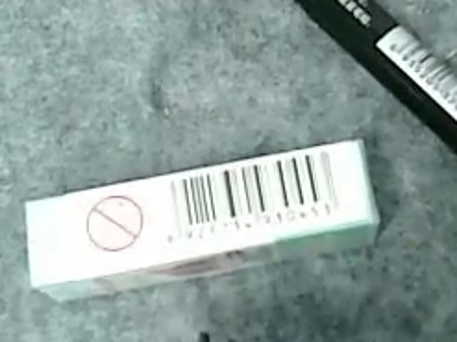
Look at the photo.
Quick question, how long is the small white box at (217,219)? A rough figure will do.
6cm.

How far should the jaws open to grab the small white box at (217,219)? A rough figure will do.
2cm.

